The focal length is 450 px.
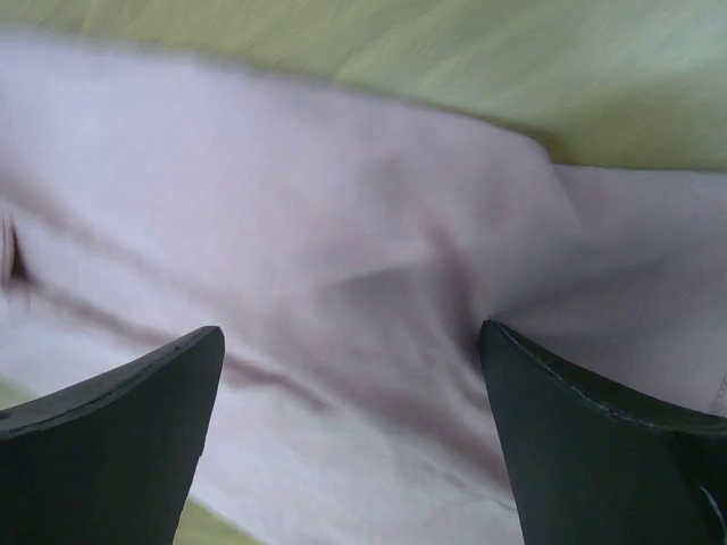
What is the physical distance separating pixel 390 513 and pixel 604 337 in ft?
0.417

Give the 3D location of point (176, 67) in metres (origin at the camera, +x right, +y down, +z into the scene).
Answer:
(-0.078, -0.085, 0.182)

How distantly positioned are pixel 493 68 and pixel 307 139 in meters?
0.068

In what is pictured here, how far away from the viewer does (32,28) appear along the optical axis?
0.730ft

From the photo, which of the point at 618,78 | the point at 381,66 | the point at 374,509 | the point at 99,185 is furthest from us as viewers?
the point at 99,185

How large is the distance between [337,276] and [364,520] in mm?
120

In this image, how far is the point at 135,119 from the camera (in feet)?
0.662

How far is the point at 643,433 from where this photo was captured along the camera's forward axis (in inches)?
2.44

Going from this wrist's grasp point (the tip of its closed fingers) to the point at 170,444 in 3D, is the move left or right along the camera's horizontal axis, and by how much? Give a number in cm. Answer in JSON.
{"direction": "left", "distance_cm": 4.2}

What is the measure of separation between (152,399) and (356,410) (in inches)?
4.02

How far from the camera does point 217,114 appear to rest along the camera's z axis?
17.7 centimetres

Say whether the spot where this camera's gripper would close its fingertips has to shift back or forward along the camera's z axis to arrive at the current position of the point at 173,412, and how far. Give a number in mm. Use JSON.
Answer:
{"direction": "back", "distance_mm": 39}

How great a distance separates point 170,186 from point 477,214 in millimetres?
142

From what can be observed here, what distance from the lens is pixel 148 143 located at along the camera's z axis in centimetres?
20.3

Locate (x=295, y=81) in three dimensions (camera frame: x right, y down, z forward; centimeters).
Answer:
(-2.5, -6.8, 15.7)

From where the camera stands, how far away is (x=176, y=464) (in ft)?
0.368

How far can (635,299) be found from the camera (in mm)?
122

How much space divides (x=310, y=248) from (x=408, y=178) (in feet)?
0.167

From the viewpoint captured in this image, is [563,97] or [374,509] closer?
[563,97]

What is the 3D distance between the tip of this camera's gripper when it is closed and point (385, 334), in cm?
2.4

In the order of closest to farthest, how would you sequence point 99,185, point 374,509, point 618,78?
point 618,78, point 374,509, point 99,185

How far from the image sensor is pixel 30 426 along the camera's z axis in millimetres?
68

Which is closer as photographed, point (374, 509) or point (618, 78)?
point (618, 78)

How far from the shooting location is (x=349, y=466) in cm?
20.2

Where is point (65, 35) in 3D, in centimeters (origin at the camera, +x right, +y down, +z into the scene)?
(-14.3, -11.4, 21.1)

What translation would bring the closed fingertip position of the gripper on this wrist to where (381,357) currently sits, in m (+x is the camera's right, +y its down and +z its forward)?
(0.011, 0.012, 0.024)

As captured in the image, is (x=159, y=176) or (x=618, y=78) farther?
(x=159, y=176)
